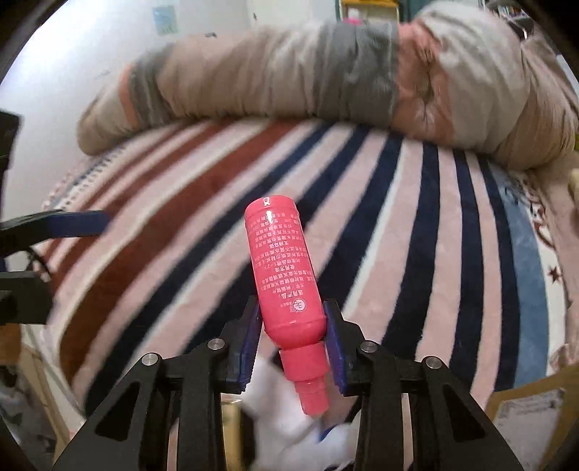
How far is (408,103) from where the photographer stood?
0.966ft

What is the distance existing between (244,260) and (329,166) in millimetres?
188

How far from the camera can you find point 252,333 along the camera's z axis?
0.290 ft

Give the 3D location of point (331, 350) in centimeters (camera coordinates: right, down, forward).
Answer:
(1.8, 4.3, 8.5)

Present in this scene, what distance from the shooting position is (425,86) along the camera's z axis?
26.0cm

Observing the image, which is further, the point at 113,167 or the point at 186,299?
the point at 113,167

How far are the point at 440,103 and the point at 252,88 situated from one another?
363mm

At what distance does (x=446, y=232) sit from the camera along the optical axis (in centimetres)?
20.9

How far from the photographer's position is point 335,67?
293mm

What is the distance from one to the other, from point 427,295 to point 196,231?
247 mm

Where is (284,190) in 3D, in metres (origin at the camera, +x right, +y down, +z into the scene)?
(-0.005, -0.071, 0.273)

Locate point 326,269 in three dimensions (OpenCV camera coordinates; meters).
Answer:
(0.034, 0.020, 0.196)

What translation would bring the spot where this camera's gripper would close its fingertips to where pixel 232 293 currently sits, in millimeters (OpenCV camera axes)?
(-50, 3, 58)

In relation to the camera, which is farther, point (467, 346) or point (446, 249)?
point (446, 249)

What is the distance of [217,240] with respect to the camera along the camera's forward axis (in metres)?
0.228

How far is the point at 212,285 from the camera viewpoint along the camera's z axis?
0.194m

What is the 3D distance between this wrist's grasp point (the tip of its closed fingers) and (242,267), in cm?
8.8

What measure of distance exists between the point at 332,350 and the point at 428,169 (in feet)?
1.092

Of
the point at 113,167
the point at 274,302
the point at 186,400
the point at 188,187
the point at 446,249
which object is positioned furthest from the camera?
the point at 113,167

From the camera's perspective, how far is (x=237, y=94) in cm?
38.7

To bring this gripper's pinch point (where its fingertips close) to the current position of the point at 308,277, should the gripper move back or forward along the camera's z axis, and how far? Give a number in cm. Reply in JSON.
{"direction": "back", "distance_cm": 2.3}

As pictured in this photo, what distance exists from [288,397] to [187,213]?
0.235 meters

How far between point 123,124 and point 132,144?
0.341 ft

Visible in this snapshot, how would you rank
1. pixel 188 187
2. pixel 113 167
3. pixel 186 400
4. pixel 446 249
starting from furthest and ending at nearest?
pixel 113 167, pixel 188 187, pixel 446 249, pixel 186 400

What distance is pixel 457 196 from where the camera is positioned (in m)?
0.246

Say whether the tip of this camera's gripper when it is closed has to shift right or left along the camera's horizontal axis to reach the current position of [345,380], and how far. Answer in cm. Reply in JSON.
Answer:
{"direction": "right", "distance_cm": 1.8}

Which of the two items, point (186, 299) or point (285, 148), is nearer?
point (186, 299)
